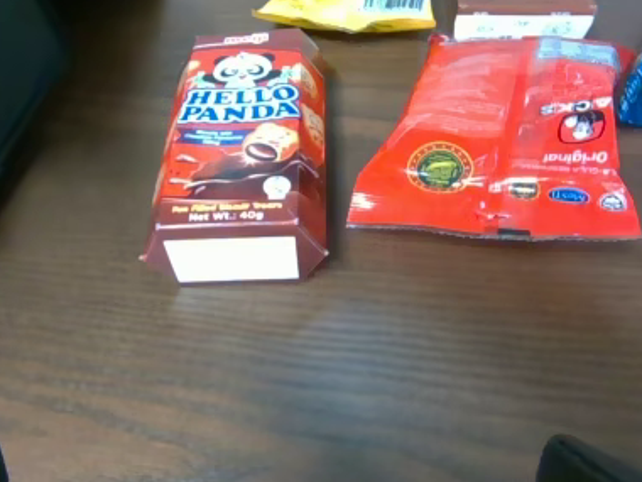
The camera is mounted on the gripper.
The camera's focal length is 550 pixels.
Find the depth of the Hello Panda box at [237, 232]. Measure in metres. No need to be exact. 0.21 m
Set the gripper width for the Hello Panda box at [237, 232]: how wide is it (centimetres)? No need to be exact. 7 cm
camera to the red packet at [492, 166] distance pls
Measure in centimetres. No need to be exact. 23 cm
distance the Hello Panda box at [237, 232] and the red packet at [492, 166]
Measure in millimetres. 112 mm
